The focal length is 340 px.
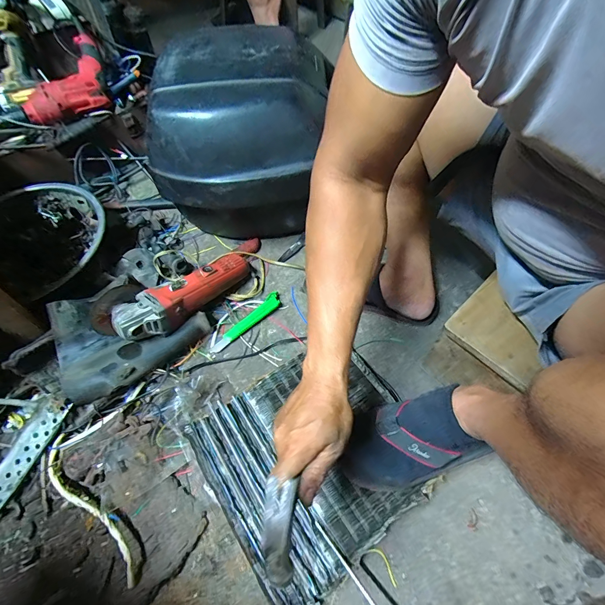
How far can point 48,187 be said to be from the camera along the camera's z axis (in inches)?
27.56

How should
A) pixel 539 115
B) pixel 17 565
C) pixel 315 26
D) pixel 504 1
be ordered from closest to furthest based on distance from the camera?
pixel 504 1 < pixel 539 115 < pixel 17 565 < pixel 315 26

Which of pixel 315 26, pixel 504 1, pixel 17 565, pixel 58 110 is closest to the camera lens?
pixel 504 1

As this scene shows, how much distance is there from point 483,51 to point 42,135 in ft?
3.048

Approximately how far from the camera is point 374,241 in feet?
1.259

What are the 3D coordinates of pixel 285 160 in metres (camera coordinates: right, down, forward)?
(-0.029, -0.245, 0.578)

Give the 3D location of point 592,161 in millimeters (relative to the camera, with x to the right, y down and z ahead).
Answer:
(167, -81, 193)

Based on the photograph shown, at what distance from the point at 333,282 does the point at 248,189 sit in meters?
0.311

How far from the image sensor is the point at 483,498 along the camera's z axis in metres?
0.507

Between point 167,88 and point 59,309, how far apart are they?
406 mm

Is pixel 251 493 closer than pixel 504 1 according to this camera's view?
No

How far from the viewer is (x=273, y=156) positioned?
0.569m

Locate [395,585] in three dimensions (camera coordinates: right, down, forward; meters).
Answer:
(0.124, 0.376, 0.446)

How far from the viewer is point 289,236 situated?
78.9cm

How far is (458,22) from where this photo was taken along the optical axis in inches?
8.06

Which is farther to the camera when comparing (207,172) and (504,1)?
(207,172)

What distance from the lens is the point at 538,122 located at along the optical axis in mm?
220

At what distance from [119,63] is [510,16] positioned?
1.042 m

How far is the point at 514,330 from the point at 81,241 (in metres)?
0.783

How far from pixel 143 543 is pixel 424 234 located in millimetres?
622

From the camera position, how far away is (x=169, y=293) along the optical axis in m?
0.568

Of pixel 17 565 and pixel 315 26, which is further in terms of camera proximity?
pixel 315 26

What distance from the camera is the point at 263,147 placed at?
21.87 inches
